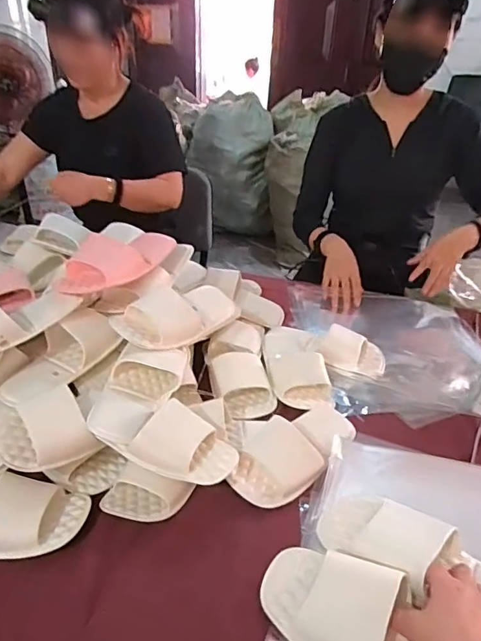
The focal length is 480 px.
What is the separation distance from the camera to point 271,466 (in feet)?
2.17

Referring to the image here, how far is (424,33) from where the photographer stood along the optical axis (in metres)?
1.10

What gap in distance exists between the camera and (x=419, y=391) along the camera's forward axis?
0.87 m

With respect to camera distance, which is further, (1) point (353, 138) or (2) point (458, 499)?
(1) point (353, 138)

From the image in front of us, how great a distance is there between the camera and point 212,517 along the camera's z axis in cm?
60.0

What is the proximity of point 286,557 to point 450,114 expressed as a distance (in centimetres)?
114.5

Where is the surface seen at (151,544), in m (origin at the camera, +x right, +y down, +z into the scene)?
(-0.111, 0.279, 0.570)

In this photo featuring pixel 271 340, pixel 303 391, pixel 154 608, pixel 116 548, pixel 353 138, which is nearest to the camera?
pixel 154 608

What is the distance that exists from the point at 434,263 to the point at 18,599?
3.407 ft

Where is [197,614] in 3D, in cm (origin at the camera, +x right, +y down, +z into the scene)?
(-4.9, 33.0, 50.9)

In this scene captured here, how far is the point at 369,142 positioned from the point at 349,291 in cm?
45.5

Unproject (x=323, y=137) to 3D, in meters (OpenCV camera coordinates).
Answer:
(0.225, -0.494, 1.363)

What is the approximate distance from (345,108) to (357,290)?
518 millimetres

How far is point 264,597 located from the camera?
498 millimetres

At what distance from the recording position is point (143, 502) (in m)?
0.62

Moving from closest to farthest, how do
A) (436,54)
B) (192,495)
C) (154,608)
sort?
1. (154,608)
2. (192,495)
3. (436,54)

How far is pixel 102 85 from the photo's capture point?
54.09 inches

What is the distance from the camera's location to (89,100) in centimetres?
143.2

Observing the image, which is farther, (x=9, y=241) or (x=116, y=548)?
(x=9, y=241)

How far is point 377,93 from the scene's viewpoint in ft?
4.18

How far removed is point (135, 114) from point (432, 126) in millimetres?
821

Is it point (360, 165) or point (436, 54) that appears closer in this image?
point (436, 54)

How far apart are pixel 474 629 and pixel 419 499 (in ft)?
0.86
